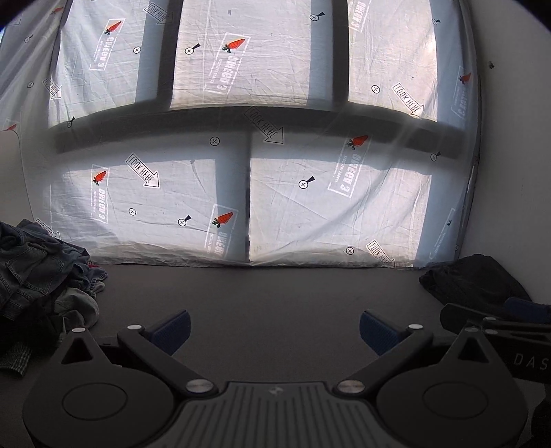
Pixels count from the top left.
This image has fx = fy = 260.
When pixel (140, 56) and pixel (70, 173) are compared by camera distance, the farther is pixel (70, 173).
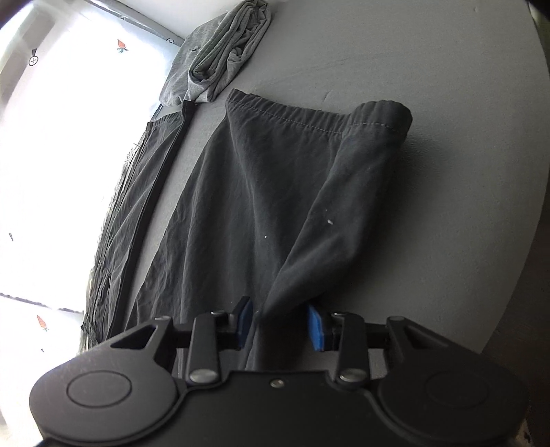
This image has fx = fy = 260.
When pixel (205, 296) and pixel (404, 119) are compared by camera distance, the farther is pixel (205, 296).
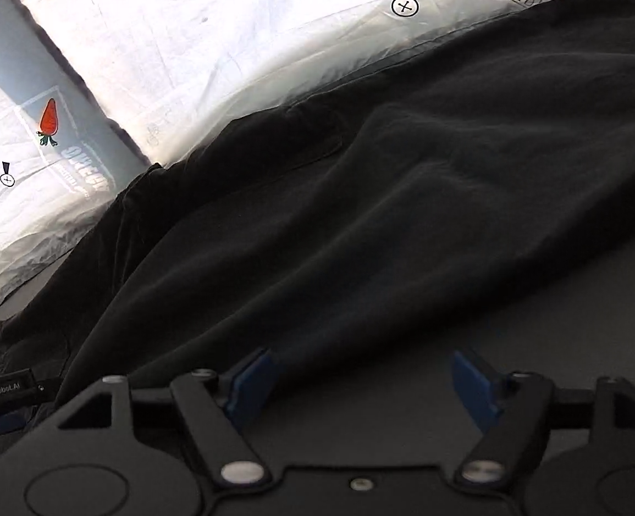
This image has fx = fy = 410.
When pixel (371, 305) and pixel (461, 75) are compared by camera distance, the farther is pixel (461, 75).
